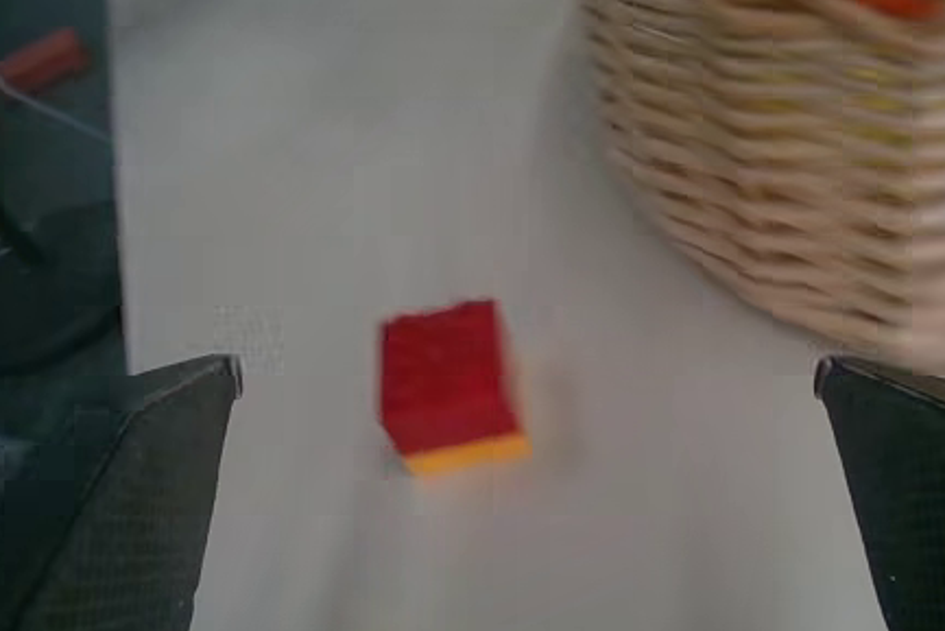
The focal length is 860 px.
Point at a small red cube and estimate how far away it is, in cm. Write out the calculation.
Position in the image: (446, 385)
Edge pixels: (431, 312), (453, 446)
Size in pixels = sqrt((453 - 431)**2 + (446 - 312)**2) = 136 px
Physical size ~ 3.1 cm
Distance = focal length * physical size / size in pixels = 860 * 3.1 / 136 = 19.6 cm
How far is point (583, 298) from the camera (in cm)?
22.8
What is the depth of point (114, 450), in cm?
7.1
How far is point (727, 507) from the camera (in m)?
0.185
